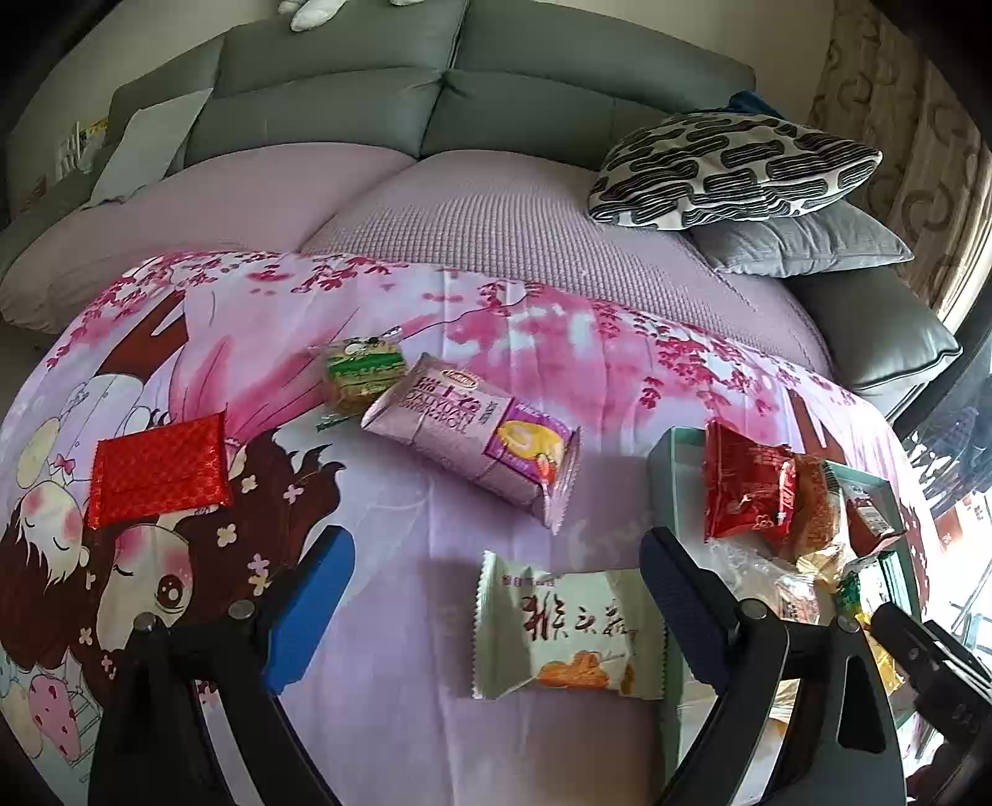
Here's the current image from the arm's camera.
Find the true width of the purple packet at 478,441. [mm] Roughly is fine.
48 mm
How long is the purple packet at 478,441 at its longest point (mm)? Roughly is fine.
103 mm
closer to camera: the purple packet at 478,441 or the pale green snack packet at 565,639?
the pale green snack packet
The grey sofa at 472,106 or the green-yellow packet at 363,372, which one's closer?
the green-yellow packet
